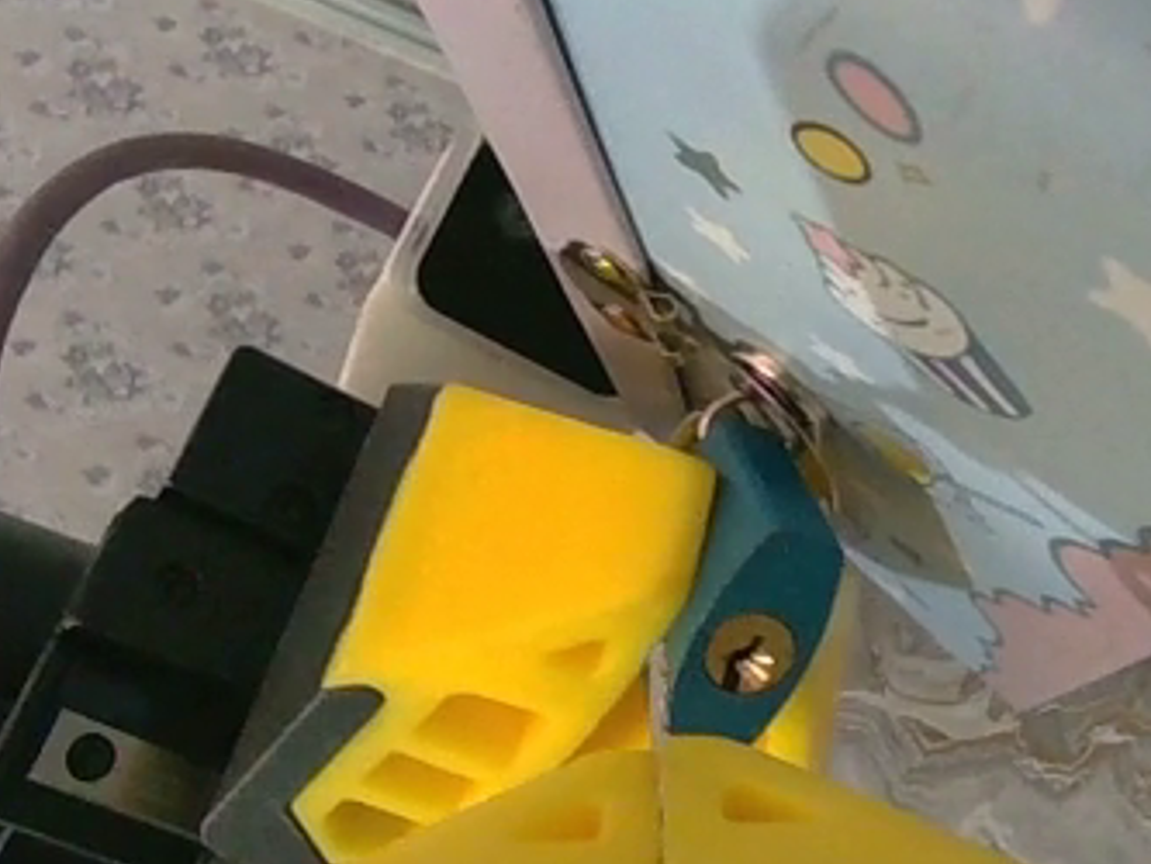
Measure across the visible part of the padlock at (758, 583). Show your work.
Actual size ≈ 1.3 cm
Edge pixels: (699, 573), (835, 596)
Apparent size = √((835 − 699)² + (596 − 573)²) = 138 px
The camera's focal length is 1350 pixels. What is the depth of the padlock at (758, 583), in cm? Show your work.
Distance = focal length × actual size / apparent size = 1350 × 1.3 / 138 = 12.7 cm
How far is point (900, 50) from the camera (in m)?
0.074
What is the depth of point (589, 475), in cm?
13.2
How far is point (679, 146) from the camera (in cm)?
10.1
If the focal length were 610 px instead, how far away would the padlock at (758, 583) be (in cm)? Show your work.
Distance = focal length × actual size / apparent size = 610 × 1.3 / 138 = 5.7 cm
